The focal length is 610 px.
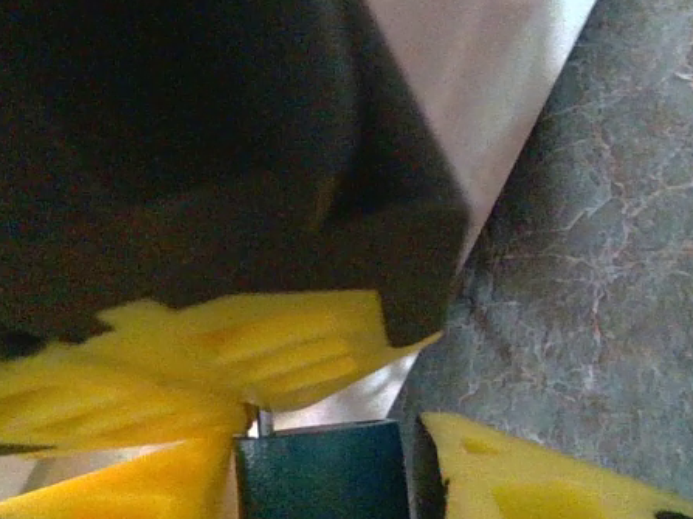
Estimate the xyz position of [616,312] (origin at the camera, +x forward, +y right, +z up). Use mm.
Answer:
(133, 57, -11)

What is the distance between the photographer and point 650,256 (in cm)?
13.1

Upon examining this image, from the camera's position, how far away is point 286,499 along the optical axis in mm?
79

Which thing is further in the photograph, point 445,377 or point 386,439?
point 445,377

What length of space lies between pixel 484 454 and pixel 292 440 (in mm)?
24

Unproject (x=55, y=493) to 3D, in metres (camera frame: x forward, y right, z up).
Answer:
(0.069, -0.033, -0.027)

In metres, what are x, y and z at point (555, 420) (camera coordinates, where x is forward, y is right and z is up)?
(0.138, 0.046, -0.035)

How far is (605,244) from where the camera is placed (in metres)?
0.139

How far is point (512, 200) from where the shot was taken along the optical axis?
161mm

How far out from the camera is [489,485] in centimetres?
6.9

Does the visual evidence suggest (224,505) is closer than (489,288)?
Yes

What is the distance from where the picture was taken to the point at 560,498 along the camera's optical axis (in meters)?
0.070

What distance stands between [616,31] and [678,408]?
0.294ft

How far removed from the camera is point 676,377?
0.398 ft

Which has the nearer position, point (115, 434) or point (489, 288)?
point (115, 434)

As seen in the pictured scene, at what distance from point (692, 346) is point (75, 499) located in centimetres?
11.0

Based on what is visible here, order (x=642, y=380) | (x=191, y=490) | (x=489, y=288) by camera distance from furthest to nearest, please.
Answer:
(x=489, y=288) → (x=642, y=380) → (x=191, y=490)

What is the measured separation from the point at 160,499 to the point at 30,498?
15mm

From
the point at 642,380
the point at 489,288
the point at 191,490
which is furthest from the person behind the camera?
the point at 489,288

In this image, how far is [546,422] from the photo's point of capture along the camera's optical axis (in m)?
0.139

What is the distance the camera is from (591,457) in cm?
13.0

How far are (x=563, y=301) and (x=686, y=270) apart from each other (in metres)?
0.027
